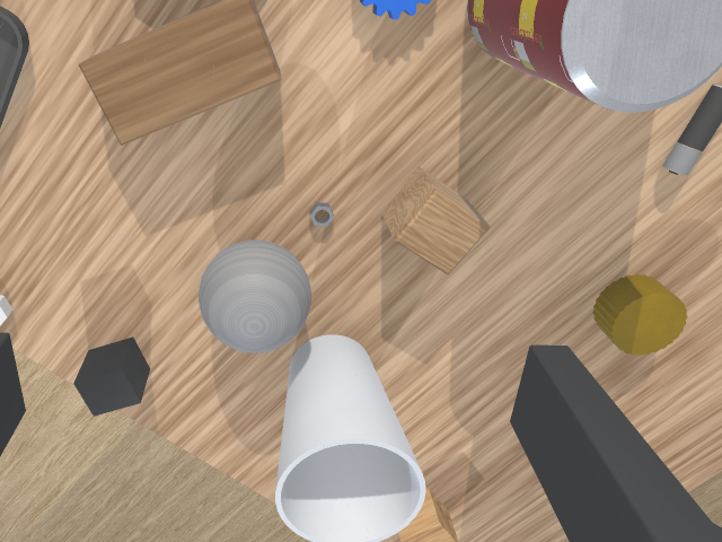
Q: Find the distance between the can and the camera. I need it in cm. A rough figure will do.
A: 21 centimeters
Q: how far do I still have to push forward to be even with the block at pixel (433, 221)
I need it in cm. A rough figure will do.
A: 21 centimeters
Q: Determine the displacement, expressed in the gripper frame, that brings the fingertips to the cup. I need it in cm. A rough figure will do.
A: Right by 5 centimeters, then down by 21 centimeters, then forward by 18 centimeters
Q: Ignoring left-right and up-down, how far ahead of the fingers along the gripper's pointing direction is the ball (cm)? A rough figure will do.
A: 19 centimeters
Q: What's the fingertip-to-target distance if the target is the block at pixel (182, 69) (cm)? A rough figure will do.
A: 22 centimeters
